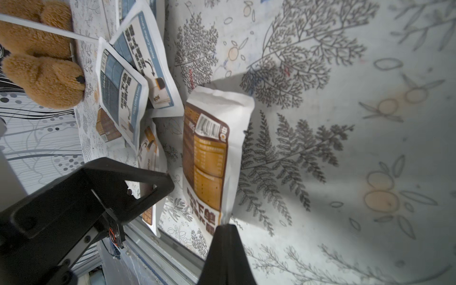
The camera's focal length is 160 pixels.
Input: I want to point straight at the white pouch at (136, 42). In my camera view, up or down? Tell me briefly.
Output: Direction: up.
Input: If the gripper were to line up with the white pouch at (136, 42), would it shift left or right? Answer in a sentence.
Output: It's left for the white pouch at (136, 42).
Input: Forward gap along the gripper's axis between gripper tips and the white pouch at (136, 42)? Tell me briefly.
Output: Roughly 113 mm ahead of the tips.
